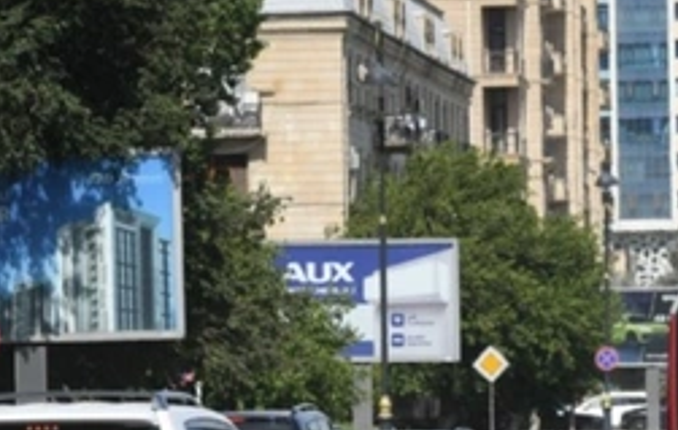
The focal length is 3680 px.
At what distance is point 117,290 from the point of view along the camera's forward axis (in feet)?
200

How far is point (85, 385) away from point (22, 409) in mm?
46340

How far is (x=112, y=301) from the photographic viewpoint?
6102 centimetres

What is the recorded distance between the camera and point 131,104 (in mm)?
62549

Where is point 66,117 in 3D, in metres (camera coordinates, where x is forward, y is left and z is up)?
(59.94, 4.44, 1.58)

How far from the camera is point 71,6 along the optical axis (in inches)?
2389

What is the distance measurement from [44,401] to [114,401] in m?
0.52

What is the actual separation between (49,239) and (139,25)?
4.00m

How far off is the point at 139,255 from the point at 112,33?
12.6 ft

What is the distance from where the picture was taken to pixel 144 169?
61.5 meters

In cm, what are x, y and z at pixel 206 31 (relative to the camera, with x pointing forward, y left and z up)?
(6573, 236, 328)

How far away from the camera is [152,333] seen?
62.0 meters

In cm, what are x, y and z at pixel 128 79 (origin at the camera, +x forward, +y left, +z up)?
(6268, 358, 230)

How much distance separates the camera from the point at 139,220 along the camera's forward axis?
201 ft

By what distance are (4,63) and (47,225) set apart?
327 cm

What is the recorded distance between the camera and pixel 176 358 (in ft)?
217

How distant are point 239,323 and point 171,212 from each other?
6.25m

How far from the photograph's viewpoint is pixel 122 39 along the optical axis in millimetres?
62313
